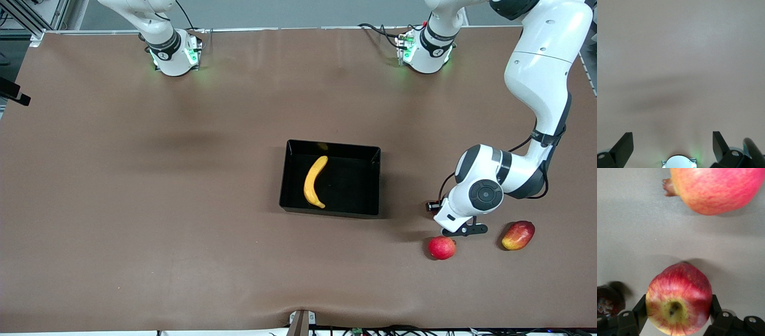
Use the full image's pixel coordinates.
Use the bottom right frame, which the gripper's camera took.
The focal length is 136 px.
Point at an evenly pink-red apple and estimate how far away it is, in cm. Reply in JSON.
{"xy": [718, 188], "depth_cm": 9.2}
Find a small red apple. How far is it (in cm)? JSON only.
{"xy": [679, 290], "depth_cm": 12.2}
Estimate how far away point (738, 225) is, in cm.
15.7
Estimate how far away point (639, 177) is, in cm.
16.4
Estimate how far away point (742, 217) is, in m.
0.154
